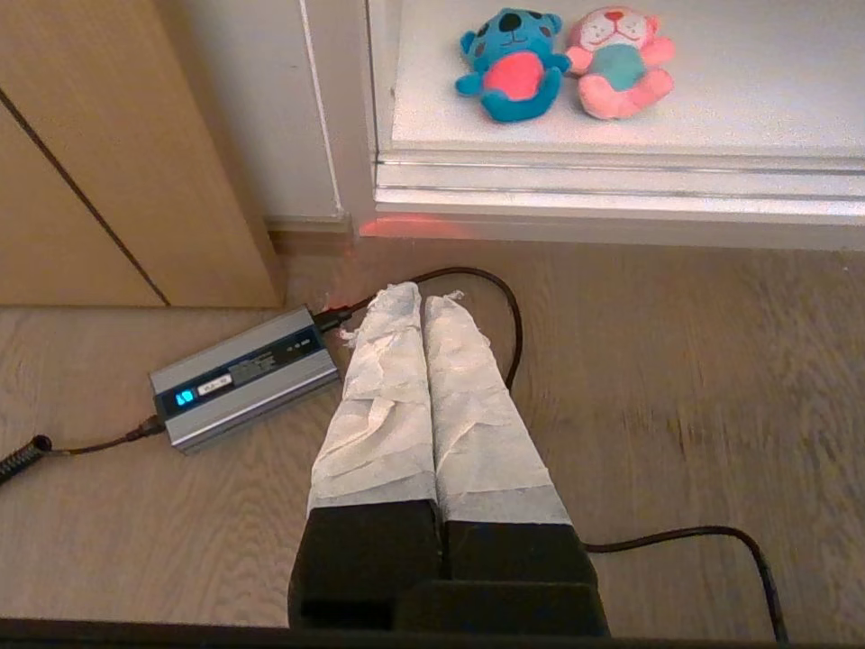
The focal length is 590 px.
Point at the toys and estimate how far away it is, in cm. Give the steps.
Pixel: (514, 65)
Edge pixels: (465, 59), (564, 72)
Size in the image = √((564 - 465)² + (72 - 59)²) = 100 px
Real size ≈ 14.7 cm
Depth = focal length · real size / size in the image = 590 · 14.7 / 100 = 86.7 cm
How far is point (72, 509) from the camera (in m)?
0.75
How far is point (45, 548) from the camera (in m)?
0.74
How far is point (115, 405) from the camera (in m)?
0.81
